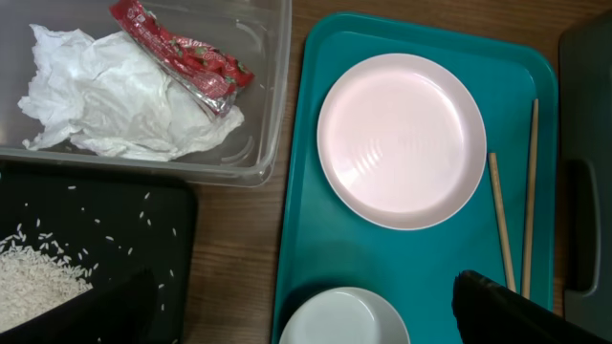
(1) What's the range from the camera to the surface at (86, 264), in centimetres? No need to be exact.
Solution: It's roughly 29 cm from the lens.
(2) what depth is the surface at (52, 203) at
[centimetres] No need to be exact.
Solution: 29 cm, roughly.
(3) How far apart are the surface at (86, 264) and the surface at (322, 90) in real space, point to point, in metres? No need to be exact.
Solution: Straight line: 0.29 m.
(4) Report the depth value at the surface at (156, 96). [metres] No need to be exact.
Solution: 0.29 m, roughly.
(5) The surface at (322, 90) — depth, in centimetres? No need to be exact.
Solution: About 34 cm from the camera.
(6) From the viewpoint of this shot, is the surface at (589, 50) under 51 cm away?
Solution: Yes
